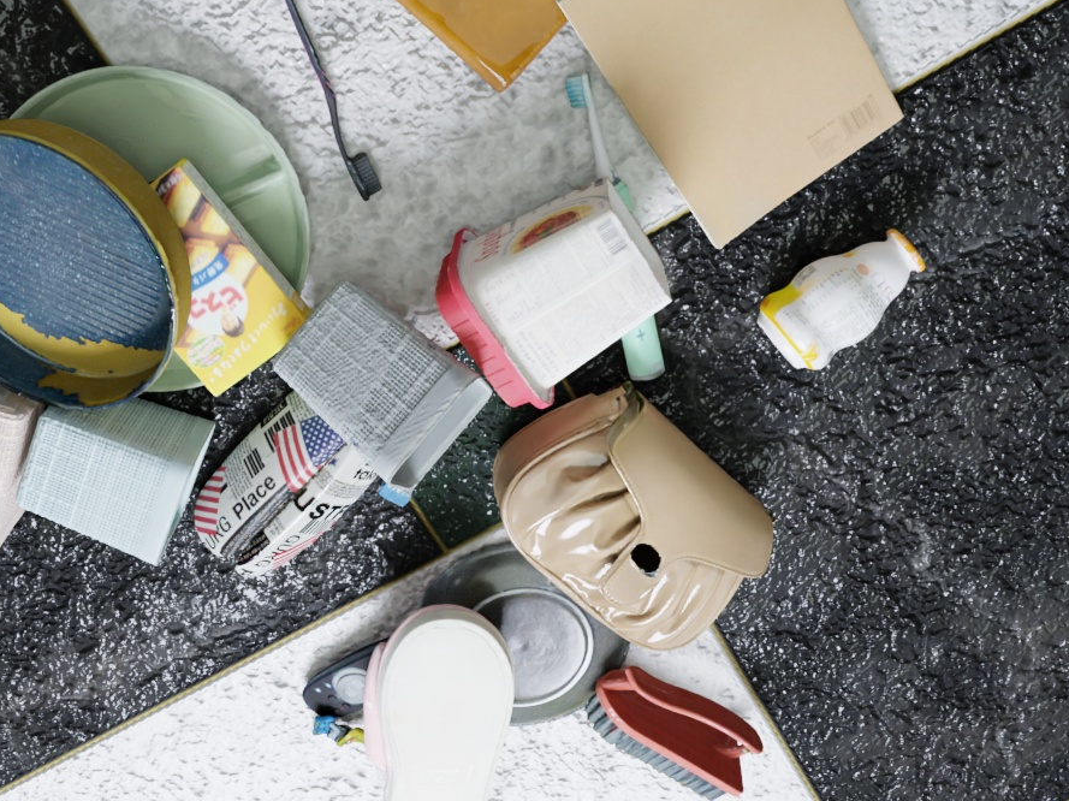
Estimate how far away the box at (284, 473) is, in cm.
82.9
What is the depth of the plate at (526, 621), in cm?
88.9
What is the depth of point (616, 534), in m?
0.757
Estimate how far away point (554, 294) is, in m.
0.666
